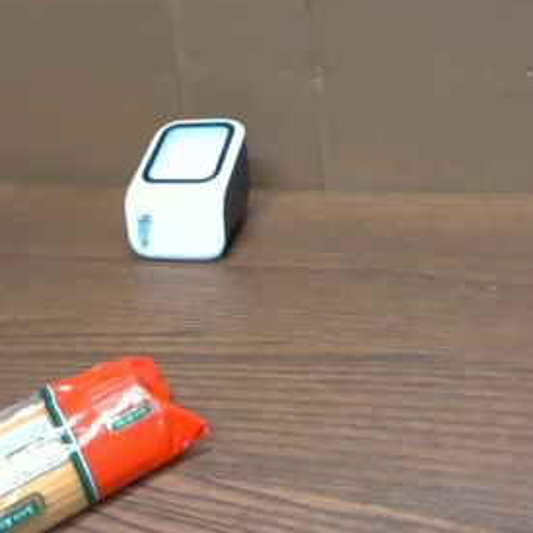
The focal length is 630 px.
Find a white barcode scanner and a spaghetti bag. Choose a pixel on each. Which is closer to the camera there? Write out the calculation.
White barcode scanner: pixel (189, 183), depth ~ 53.8 cm
Spaghetti bag: pixel (86, 436), depth ~ 31.7 cm
Compare the depths: 31.7 < 53.8
Closer: spaghetti bag
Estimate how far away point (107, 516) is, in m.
0.31
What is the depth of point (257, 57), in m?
0.63
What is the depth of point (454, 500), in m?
0.30
